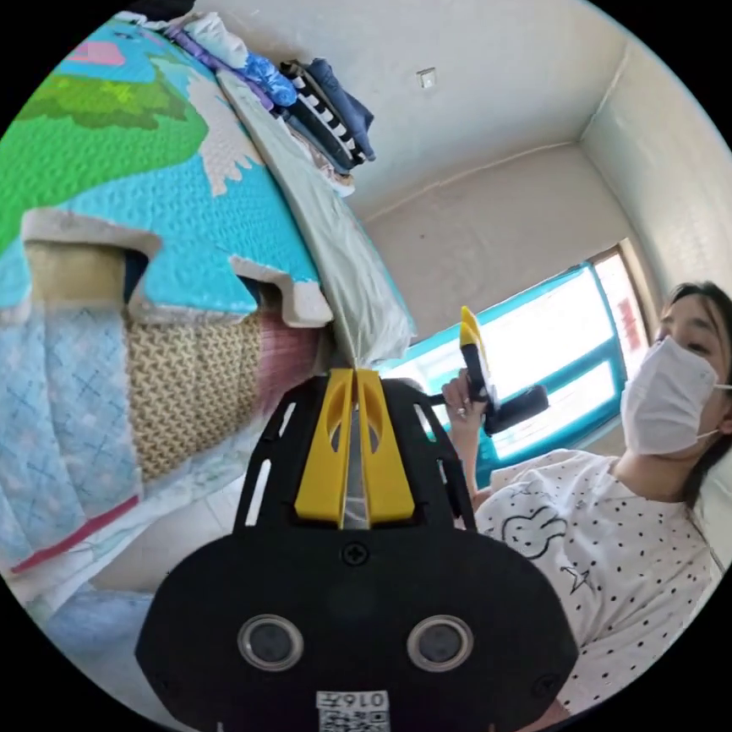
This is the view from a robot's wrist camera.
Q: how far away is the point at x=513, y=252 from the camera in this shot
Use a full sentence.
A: The camera is separated from the point at x=513, y=252 by 2015 millimeters.
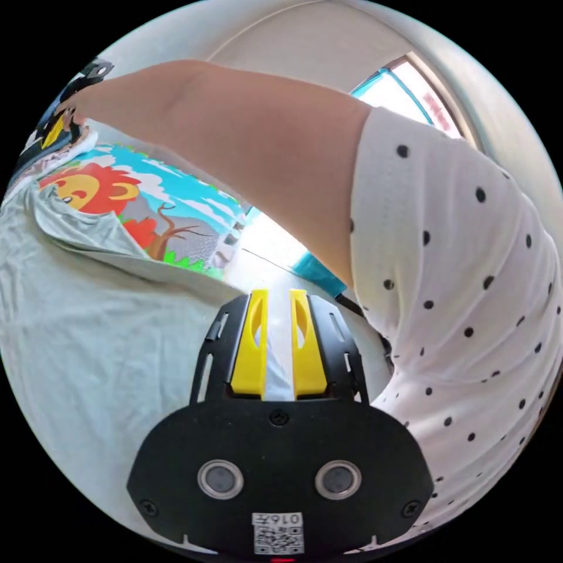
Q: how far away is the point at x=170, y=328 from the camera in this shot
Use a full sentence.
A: The camera is separated from the point at x=170, y=328 by 190 millimeters.
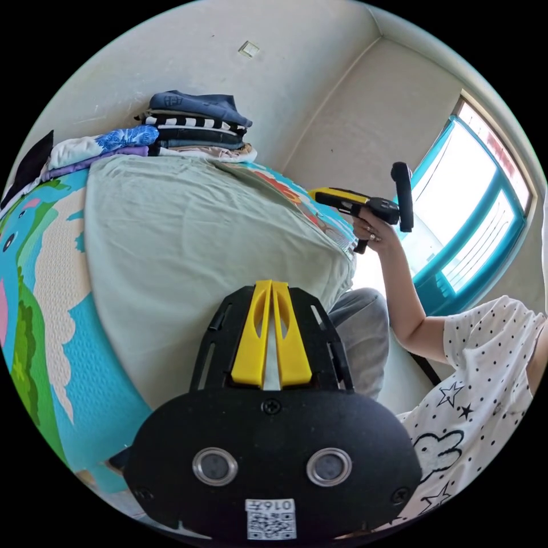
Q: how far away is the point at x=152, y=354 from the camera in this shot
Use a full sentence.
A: The camera is separated from the point at x=152, y=354 by 111 millimeters.
